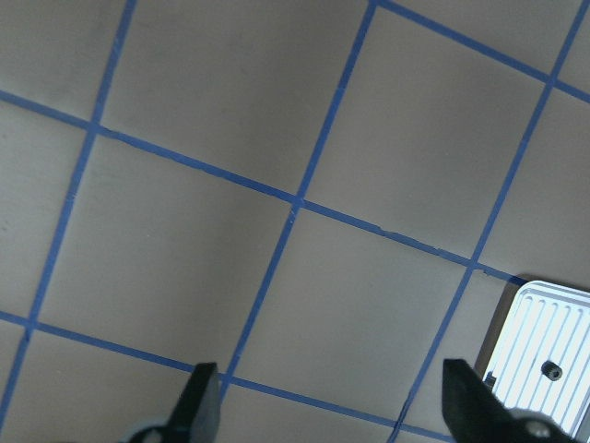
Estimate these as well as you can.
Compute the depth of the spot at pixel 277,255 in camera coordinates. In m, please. About 0.512 meters.
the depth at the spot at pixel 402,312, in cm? 54.5 centimeters.
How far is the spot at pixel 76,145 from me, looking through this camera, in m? That's 0.463 meters.
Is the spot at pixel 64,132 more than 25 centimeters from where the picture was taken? Yes.
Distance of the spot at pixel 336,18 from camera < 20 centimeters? No.
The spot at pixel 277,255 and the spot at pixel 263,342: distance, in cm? About 11.4 centimeters, straight-line.
